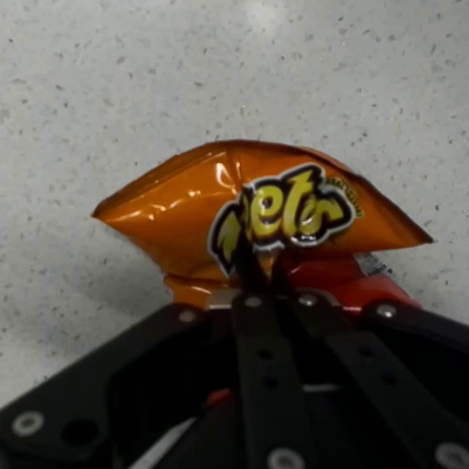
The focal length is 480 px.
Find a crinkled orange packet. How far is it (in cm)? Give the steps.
Pixel: (274, 191)
Opposite edges: (239, 140), (271, 264)
Span in the image = √((271 − 239)² + (264 − 140)²) = 128 px
Real span ≈ 4.0 cm
Depth = focal length × real span ÷ span in the image = 480 × 4.0 ÷ 128 = 15.0 cm
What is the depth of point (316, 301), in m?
0.124
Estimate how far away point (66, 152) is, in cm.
18.7
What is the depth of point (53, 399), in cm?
9.0
